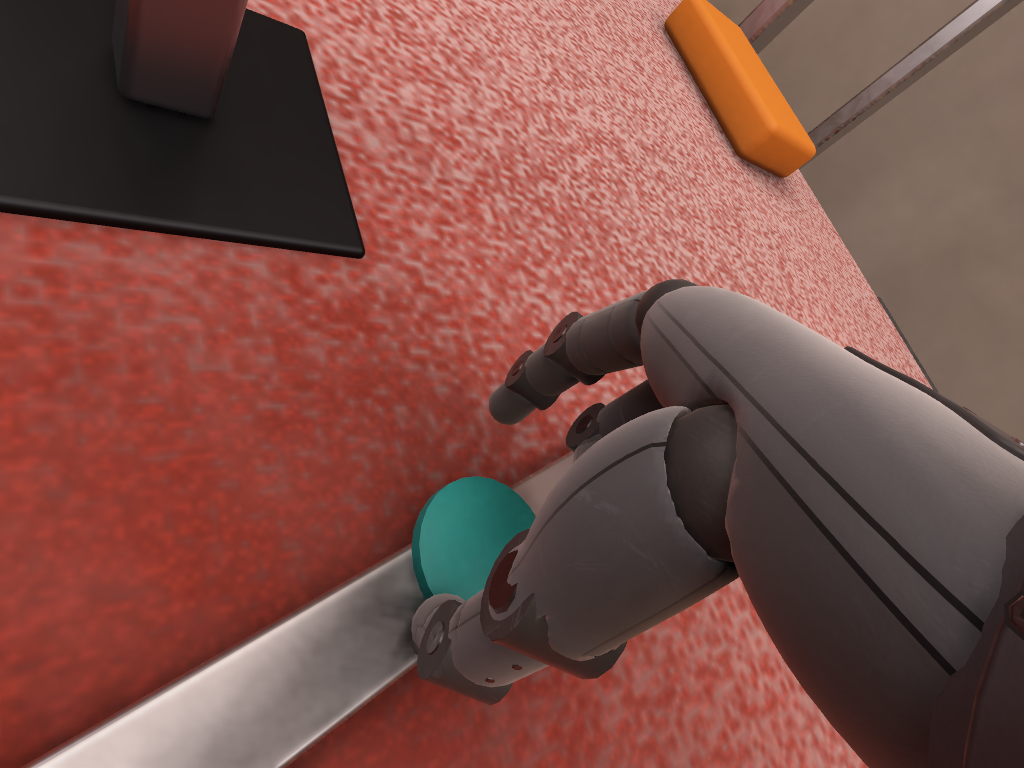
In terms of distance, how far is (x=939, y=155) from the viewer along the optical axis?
168.5 cm

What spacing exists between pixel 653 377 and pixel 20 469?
0.487 ft

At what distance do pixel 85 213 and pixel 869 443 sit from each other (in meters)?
0.205

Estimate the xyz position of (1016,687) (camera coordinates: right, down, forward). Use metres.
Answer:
(0.039, 0.024, 0.043)

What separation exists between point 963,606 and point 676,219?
16.88 inches

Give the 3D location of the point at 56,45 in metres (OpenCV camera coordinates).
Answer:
(-0.150, -0.112, 0.185)

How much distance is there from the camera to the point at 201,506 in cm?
15.3

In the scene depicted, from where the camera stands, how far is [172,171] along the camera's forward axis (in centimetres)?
19.0

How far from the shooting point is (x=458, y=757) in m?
0.163

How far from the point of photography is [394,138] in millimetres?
276

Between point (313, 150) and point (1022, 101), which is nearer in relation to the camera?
point (313, 150)

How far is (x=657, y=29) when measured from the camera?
673 mm

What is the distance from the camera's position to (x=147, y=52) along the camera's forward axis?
0.178m

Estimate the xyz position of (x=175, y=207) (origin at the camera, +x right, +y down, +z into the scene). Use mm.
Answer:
(-110, -58, 184)

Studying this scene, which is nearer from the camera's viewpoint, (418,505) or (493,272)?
(418,505)

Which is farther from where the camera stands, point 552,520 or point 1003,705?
point 552,520

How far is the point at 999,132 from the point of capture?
5.188 feet

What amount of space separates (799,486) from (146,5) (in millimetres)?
213

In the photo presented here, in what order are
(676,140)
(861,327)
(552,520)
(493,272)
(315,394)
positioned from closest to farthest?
(552,520) < (315,394) < (493,272) < (676,140) < (861,327)

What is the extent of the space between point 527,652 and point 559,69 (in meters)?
0.446

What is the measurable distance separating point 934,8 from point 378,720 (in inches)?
92.55

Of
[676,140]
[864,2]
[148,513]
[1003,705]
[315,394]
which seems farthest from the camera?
[864,2]

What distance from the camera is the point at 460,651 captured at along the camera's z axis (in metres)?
0.122
